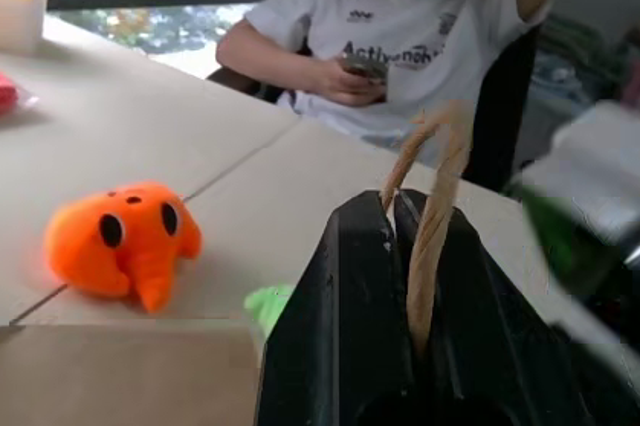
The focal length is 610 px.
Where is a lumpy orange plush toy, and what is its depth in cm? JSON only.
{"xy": [115, 245], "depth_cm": 34.5}
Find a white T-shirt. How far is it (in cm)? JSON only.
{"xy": [437, 38], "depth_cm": 102.6}
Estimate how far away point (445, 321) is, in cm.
6.3
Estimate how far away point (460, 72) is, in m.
1.04
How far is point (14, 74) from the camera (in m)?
0.59
